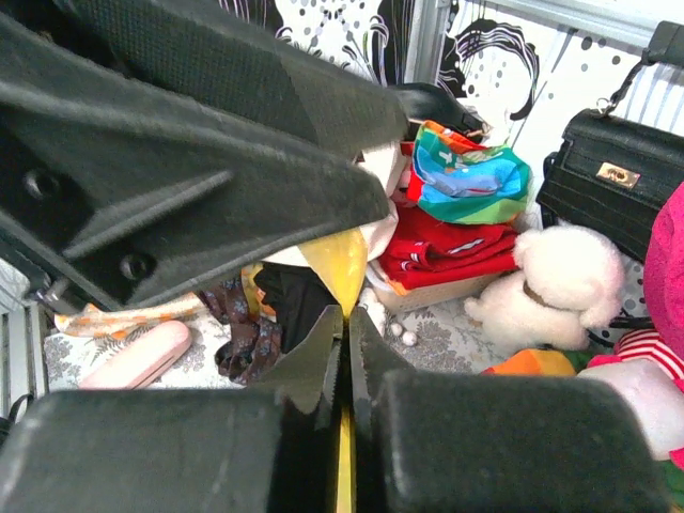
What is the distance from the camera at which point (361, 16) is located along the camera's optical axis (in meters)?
0.675

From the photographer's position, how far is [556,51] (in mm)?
566

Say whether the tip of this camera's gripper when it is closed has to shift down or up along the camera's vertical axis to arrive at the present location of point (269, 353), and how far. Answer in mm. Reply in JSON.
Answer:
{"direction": "down", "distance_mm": 108}

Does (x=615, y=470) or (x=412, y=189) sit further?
(x=412, y=189)

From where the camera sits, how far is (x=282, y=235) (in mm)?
107

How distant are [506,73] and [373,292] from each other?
402 mm

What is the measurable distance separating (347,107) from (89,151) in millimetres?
57

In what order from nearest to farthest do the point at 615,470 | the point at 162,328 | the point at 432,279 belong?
the point at 615,470
the point at 432,279
the point at 162,328

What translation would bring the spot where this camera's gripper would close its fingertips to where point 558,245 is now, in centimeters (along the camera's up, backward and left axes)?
(4.0, -35.9, -26.4)

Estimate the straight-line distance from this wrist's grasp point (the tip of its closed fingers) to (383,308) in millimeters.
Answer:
489

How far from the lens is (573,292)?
1.645ft

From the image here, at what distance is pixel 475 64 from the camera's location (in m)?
0.692

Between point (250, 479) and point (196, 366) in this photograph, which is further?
point (196, 366)

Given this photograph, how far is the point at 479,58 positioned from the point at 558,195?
11.10 inches

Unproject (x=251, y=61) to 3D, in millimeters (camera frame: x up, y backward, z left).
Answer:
(43, -88, 20)

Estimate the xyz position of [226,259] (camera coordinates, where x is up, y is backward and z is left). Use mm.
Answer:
(1, -109, 31)

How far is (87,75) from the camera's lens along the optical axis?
7.6 centimetres

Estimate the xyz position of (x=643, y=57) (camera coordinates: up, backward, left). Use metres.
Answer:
(0.216, -0.432, -0.317)

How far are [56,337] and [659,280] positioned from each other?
81.3 cm

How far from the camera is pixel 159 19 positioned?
0.267 feet

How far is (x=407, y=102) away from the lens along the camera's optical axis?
2.119 ft

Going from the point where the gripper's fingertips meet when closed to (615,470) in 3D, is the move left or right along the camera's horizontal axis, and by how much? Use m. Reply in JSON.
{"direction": "right", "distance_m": 0.020}

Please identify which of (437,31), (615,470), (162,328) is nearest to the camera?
(615,470)

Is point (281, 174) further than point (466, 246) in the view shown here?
No

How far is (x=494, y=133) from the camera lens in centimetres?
68.6

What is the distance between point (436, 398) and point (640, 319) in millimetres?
663

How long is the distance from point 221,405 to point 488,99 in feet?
2.454
